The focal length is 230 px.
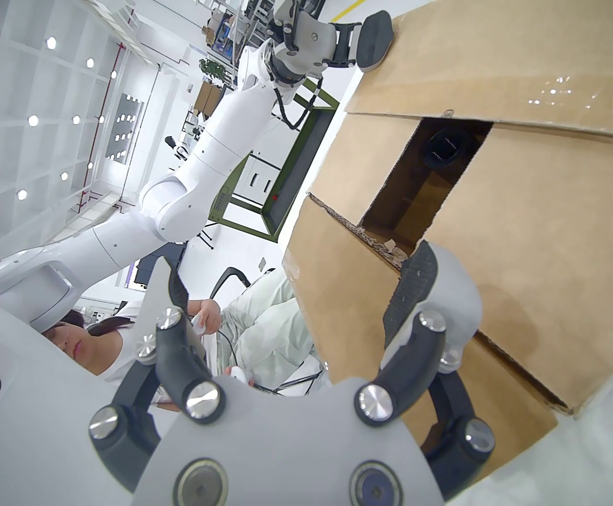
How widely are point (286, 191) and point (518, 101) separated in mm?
1165

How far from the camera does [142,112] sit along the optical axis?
17.507 ft

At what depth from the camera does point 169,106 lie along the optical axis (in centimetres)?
532.7

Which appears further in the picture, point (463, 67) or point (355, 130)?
point (355, 130)

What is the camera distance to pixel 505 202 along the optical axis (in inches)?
4.64

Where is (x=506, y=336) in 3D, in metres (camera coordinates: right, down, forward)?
(0.104, 0.045, 0.104)

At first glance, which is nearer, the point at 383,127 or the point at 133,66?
the point at 383,127

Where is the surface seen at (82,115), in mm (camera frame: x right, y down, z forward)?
(-4910, -2984, 4885)

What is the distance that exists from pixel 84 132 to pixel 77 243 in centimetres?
723.4

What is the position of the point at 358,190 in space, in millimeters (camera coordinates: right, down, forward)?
(63, -55, 234)

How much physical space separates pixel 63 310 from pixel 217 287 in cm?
75.1

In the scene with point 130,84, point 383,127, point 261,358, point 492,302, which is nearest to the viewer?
point 492,302

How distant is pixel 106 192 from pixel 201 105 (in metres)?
5.944

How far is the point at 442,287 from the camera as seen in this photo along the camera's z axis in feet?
0.247

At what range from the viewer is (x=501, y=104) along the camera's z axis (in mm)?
128

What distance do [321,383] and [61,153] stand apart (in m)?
7.026

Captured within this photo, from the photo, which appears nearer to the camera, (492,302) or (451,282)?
(451,282)

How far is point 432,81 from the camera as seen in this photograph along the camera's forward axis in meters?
0.181

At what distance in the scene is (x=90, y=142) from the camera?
527.8cm

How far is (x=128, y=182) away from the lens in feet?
18.493

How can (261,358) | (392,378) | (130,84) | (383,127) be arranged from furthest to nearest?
(130,84) > (261,358) > (383,127) > (392,378)

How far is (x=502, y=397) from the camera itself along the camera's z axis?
0.334 feet

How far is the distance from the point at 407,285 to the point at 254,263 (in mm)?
2482
